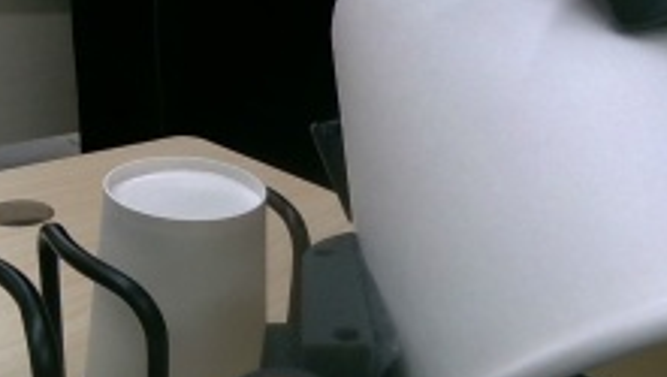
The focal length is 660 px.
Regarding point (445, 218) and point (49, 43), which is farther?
point (49, 43)

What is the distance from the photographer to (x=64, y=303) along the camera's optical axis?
392 mm

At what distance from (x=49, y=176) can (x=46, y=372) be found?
1.458 feet

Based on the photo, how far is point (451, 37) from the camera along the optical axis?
0.318 ft

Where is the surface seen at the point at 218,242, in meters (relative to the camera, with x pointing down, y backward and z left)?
(0.017, -0.204, 0.036)

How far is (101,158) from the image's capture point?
622 millimetres

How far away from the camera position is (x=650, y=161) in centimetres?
7.3

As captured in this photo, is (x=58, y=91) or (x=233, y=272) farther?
(x=58, y=91)

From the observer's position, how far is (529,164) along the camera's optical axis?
7.9 centimetres

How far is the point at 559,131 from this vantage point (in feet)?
0.26

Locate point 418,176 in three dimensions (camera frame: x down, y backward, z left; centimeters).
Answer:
(-0.1, -9.1, -1.2)

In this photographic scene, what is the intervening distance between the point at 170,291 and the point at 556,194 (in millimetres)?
153

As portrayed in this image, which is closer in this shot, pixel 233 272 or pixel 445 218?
pixel 445 218

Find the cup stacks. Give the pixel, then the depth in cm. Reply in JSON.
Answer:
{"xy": [167, 309], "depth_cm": 20.5}

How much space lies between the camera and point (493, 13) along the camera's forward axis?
0.10m

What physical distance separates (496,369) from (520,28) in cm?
4.8

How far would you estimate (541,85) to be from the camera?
0.278ft
